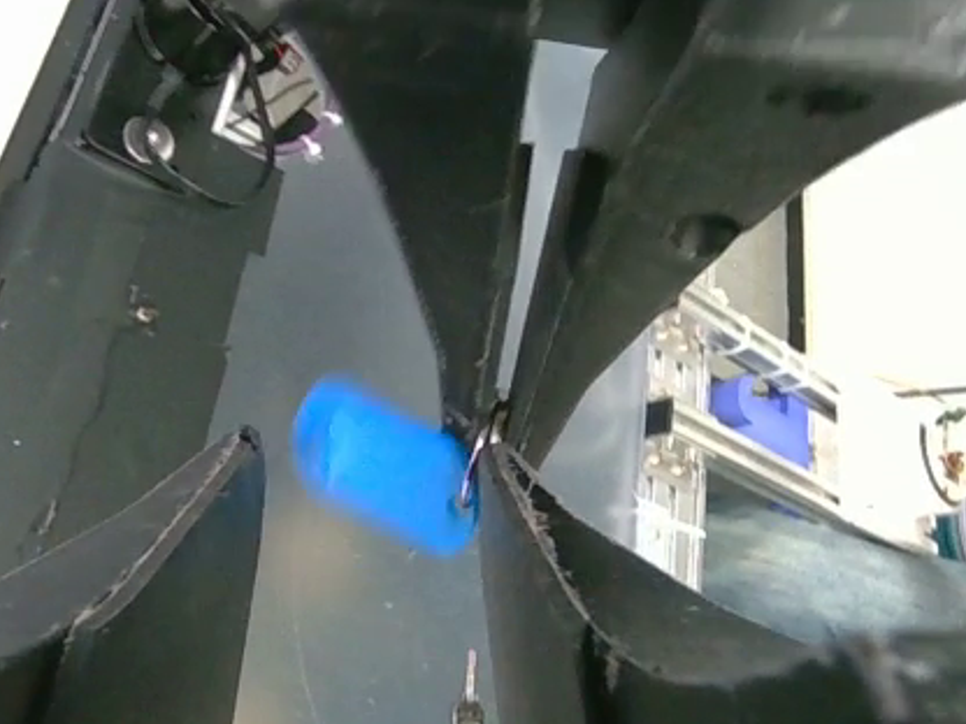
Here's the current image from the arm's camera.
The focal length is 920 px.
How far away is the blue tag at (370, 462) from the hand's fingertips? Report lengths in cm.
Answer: 0.7 centimeters
